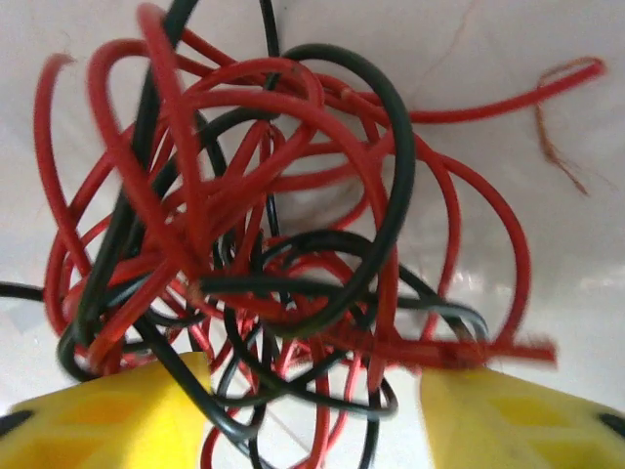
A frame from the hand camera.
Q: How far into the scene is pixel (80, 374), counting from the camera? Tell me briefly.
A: About 8.3 centimeters.
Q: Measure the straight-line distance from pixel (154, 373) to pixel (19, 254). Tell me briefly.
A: Roughly 22.4 centimeters in a straight line.
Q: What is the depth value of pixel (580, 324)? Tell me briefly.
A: Depth: 10.4 centimeters.
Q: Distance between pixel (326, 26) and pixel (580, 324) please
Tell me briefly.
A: It comes to 10.7 centimeters.
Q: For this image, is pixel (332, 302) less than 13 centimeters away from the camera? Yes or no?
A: yes
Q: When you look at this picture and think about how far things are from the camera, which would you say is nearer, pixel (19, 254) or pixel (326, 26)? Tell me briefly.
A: That's pixel (326, 26).
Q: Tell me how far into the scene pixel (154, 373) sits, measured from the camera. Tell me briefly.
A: The depth is 7.8 centimeters.
